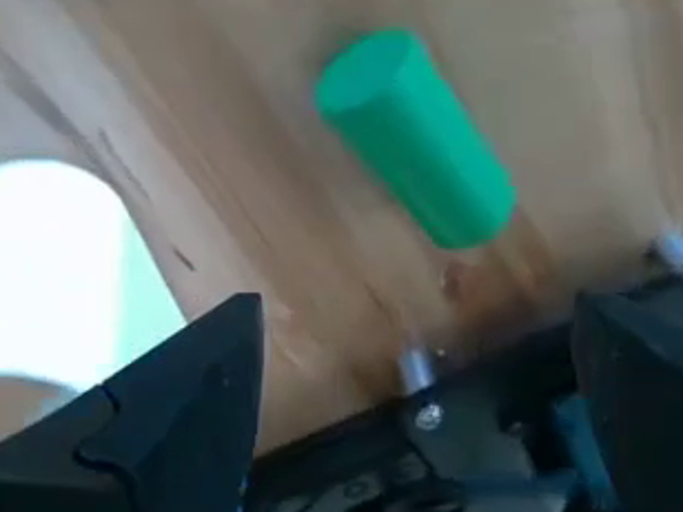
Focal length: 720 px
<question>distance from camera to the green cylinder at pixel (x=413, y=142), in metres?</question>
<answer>0.188 metres.</answer>
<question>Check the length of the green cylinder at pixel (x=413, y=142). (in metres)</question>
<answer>0.070 metres.</answer>
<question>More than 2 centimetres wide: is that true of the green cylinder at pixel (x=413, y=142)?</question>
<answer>Yes.</answer>
